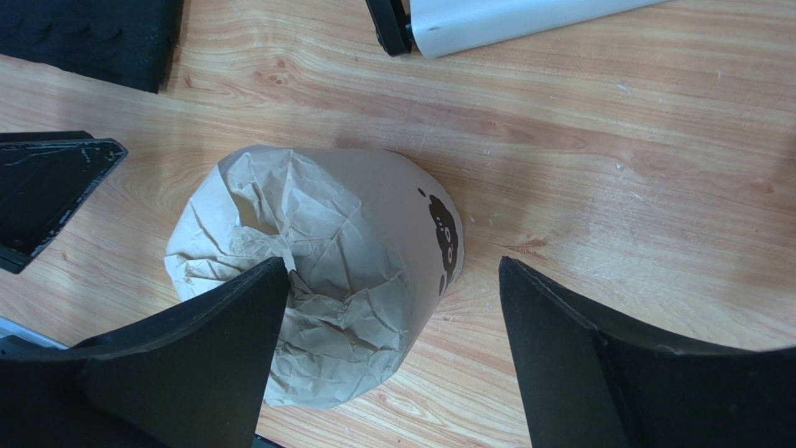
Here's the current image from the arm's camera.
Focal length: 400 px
The left/right gap between the gripper fingers and the roll @ column 326, row 243 measures 22 millimetres left.
